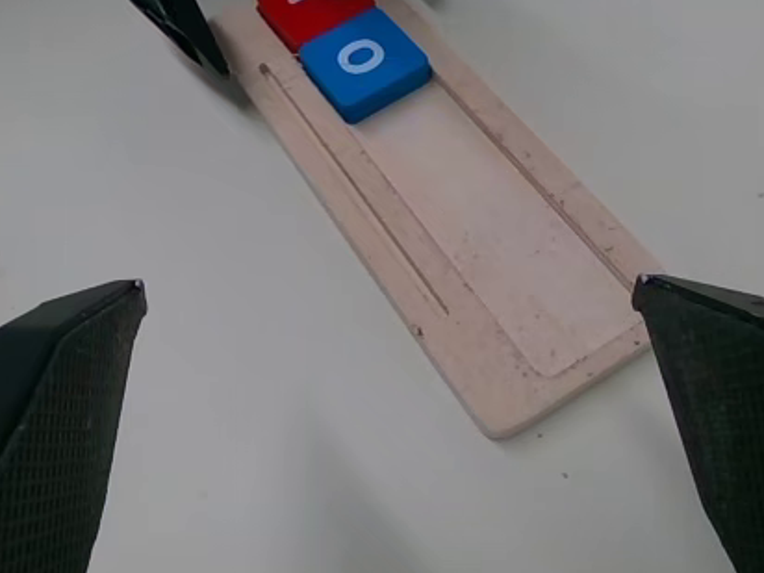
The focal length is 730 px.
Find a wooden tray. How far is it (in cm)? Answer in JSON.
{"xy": [505, 267], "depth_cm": 20.1}
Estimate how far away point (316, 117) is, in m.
0.236
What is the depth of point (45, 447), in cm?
6.7
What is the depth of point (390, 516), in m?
0.177
